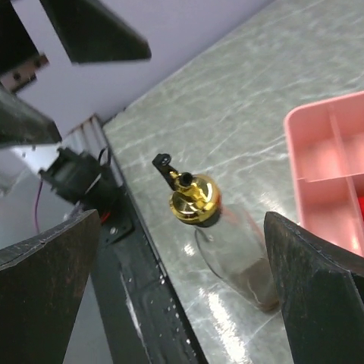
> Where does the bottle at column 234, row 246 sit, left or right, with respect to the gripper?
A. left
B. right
B. right
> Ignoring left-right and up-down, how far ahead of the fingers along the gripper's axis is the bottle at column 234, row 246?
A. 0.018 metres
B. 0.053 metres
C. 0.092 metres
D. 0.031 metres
D. 0.031 metres
